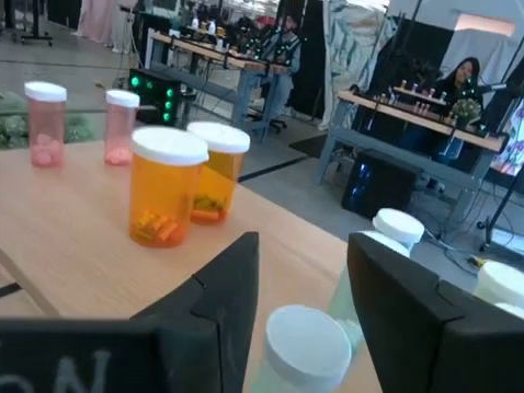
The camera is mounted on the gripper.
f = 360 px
the small orange bottle at (171, 152) longest dimension (m):
0.075
the small orange bottle at (171, 152) distance from lens (m):
0.202
the small orange bottle at (171, 152) span across (m):
0.038
